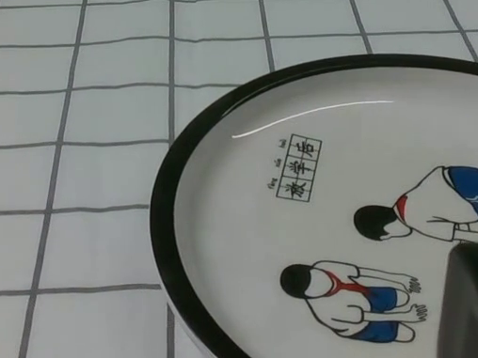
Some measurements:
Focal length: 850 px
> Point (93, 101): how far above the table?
Its height is 0.0cm.
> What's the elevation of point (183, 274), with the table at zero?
Its height is 2.2cm.
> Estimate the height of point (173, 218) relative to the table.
It's 2.2cm up.
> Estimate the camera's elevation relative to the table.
The camera is at 22.3cm.
